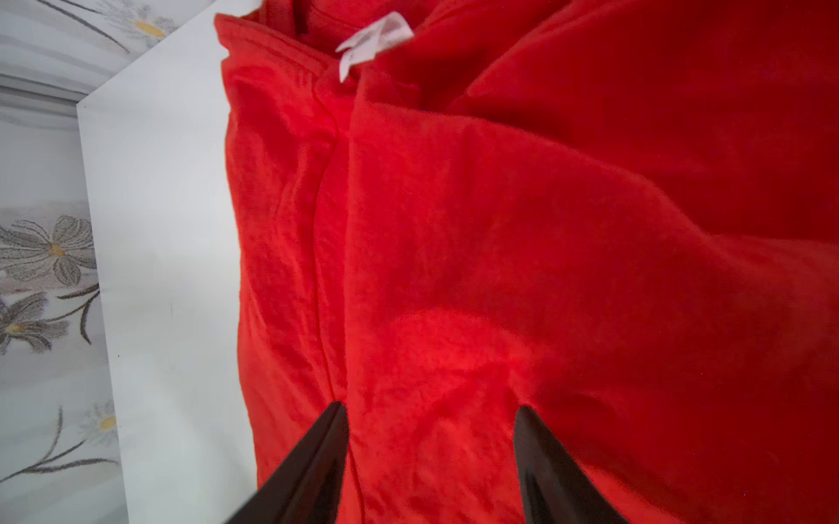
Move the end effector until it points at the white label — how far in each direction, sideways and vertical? 1.3 centimeters to the left, 11.0 centimeters up
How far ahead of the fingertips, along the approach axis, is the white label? Around 7.2 centimeters
